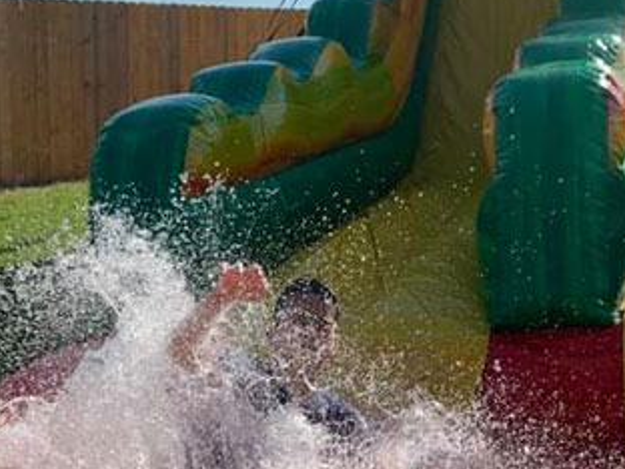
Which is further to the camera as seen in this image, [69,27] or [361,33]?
[69,27]

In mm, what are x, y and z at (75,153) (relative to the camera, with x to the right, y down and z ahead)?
(-2088, -713, 10050)

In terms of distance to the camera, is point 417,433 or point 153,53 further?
point 153,53

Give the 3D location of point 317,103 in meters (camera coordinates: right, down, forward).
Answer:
(0.02, -0.52, 4.60)

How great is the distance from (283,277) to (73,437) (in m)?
1.56

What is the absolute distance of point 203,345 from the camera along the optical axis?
2.67 m

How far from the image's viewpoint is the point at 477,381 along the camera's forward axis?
334cm

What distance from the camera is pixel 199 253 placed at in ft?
12.3

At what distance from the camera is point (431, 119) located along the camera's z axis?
18.2 feet

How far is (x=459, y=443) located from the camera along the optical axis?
3.12m

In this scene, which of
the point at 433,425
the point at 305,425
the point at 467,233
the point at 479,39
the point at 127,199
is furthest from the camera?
the point at 479,39

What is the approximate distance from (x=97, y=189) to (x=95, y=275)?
382 mm

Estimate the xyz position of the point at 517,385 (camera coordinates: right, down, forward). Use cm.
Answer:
(59, 43, 332)

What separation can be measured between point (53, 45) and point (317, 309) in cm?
751

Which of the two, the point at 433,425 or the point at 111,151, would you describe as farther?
the point at 111,151

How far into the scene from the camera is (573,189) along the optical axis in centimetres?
340

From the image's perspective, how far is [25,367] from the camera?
371 centimetres

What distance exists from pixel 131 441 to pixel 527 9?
361 cm

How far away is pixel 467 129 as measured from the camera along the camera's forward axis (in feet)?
18.0

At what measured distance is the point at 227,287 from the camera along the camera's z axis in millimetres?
2507

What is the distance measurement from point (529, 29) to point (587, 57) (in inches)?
71.2

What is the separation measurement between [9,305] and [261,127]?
181 cm

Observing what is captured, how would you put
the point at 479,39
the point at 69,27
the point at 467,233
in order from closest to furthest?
the point at 467,233
the point at 479,39
the point at 69,27
